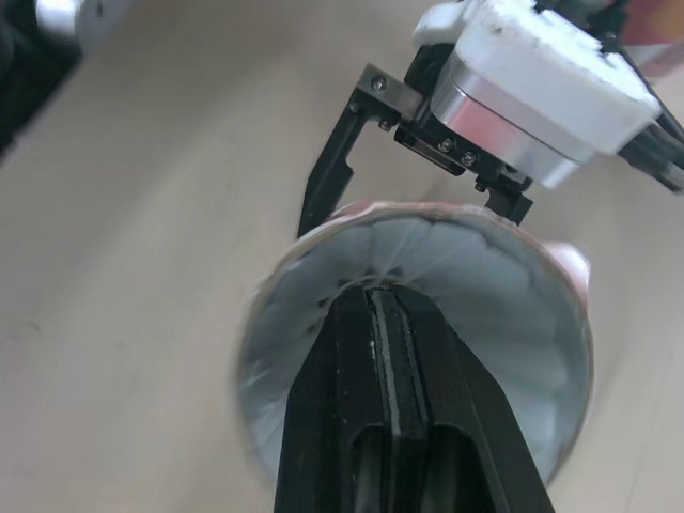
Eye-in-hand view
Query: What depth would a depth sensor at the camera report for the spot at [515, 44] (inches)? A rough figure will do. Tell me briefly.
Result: The spot at [515, 44] is at a depth of 3 inches.
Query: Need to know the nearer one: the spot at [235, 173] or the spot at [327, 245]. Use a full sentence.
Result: For the spot at [235, 173] versus the spot at [327, 245], closer to the camera is the spot at [327, 245].
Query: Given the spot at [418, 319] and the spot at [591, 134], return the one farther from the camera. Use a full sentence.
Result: Depth comparison of the spot at [418, 319] and the spot at [591, 134]: the farther is the spot at [591, 134].
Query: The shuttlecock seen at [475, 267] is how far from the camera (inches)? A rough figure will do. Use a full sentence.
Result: As far as I can tell, the shuttlecock seen at [475, 267] is 4 inches from the camera.
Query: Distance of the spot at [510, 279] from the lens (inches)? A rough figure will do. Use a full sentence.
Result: In this image, the depth of the spot at [510, 279] is roughly 4 inches.
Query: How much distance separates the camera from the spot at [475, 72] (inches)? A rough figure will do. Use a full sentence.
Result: The spot at [475, 72] has a depth from the camera of 4 inches.
